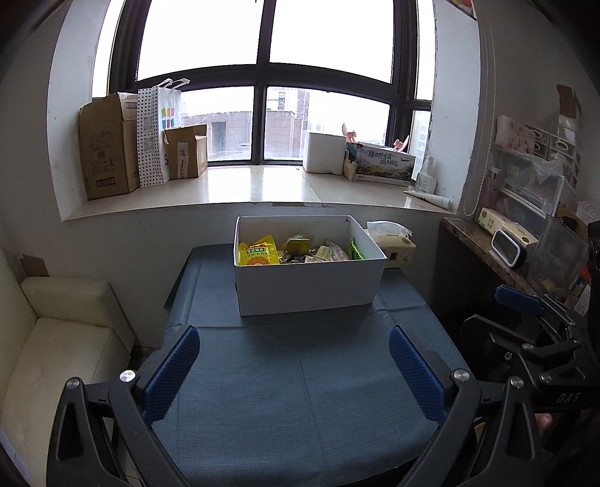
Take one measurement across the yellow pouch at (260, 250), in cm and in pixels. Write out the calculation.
True span ~ 8.0 cm
Edge pixels: (238, 252), (276, 249)
Span in pixels = sqrt((276 - 238)**2 + (252 - 249)**2) = 38 px
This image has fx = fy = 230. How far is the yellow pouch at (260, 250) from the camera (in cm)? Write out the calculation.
Distance from the camera = focal length * true span / span in pixels = 230 * 8.0 / 38 = 48.4 cm
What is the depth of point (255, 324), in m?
0.419
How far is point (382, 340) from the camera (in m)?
0.402
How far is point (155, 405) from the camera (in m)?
0.062
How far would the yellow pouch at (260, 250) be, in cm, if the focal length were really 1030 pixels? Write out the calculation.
Distance from the camera = focal length * true span / span in pixels = 1030 * 8.0 / 38 = 216.8 cm
